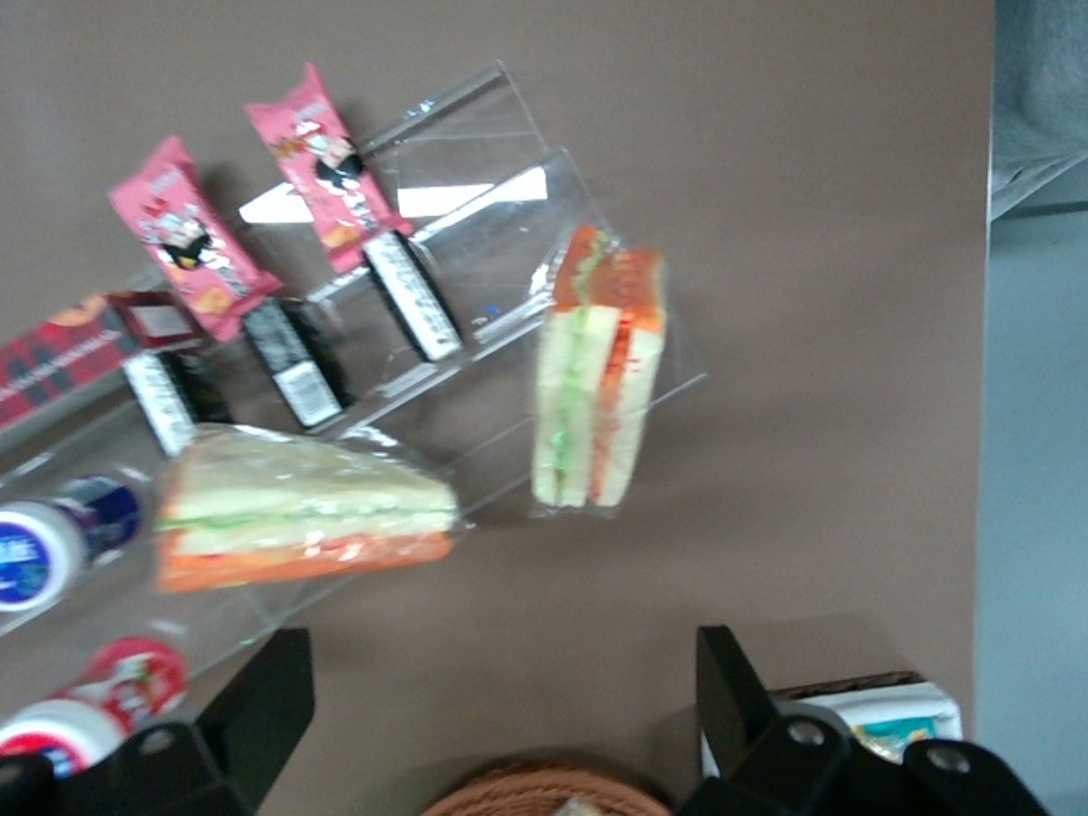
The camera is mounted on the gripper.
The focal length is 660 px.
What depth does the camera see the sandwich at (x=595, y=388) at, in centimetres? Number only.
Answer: 27.8
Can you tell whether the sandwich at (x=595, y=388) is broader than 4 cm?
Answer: Yep.
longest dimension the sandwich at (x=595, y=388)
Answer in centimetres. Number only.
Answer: 14.1
